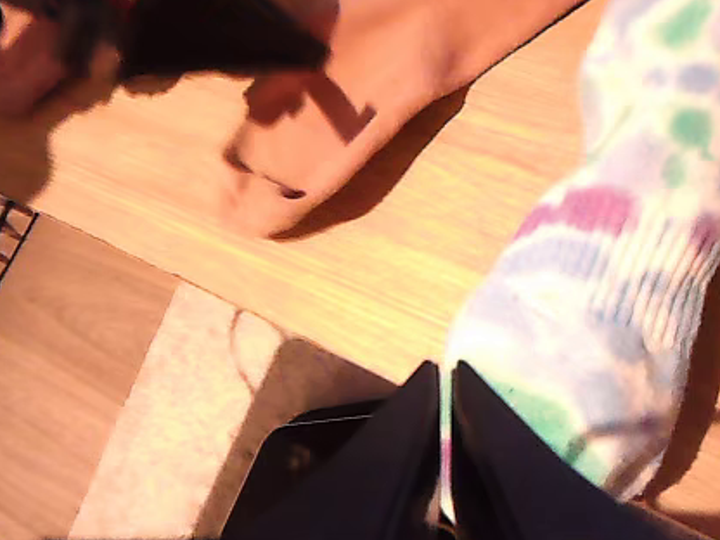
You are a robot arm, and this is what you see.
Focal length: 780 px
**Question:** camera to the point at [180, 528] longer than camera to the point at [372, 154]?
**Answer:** Yes.

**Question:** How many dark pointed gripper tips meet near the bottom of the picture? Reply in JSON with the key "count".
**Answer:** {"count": 2}

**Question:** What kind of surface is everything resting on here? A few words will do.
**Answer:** a light wood-look surface

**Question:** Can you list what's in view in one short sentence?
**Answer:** There is a multicoloured blotchy sock, some bare skin with shadows on it, a dark object at the top left, and a black gripper.

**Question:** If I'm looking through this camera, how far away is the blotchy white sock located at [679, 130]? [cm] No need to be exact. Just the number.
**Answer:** 22

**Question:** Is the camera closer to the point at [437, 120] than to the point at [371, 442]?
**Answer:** No.

